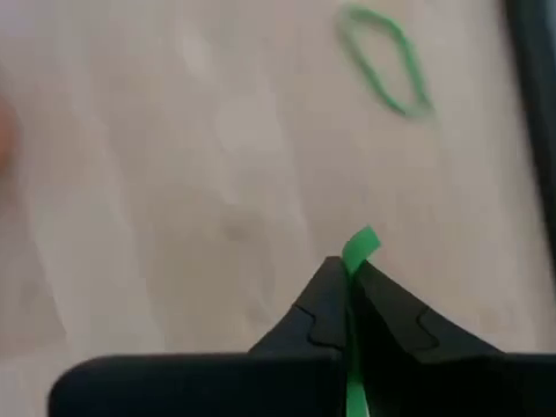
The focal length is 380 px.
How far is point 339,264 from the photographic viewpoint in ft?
0.332

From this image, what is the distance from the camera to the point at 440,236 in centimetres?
22.6

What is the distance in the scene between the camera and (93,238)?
206 mm

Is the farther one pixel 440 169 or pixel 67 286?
pixel 440 169

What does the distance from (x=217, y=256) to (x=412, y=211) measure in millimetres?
119

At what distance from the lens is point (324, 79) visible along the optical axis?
0.713 ft

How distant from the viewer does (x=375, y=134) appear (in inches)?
8.70

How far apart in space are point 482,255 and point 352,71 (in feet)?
0.464

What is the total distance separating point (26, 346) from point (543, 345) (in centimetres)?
30.9

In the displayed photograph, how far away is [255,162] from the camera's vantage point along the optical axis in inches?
8.44

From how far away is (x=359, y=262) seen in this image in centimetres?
10.1

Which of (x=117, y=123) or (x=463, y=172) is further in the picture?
(x=463, y=172)

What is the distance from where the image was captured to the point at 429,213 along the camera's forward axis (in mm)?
225

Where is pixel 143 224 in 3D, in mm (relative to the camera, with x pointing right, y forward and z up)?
(-71, 209, -8)

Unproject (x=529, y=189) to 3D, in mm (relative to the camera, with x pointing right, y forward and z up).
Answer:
(166, 232, 13)

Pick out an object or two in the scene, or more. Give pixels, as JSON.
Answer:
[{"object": "green rubber band", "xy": [360, 246]}]

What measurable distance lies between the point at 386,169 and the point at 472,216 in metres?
0.065
